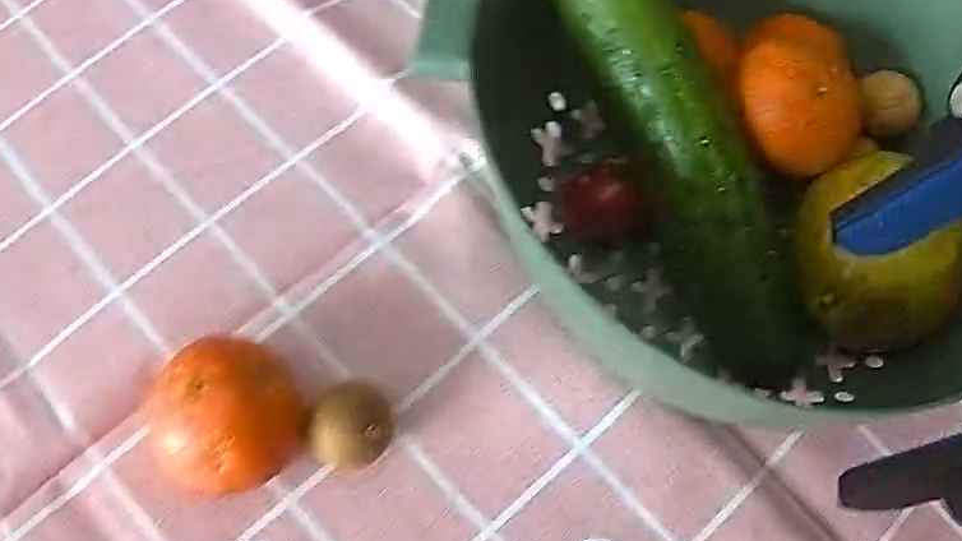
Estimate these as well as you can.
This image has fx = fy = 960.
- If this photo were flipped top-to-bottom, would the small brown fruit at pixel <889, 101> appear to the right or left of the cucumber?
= right
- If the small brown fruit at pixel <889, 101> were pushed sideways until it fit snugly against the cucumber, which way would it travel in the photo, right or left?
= left
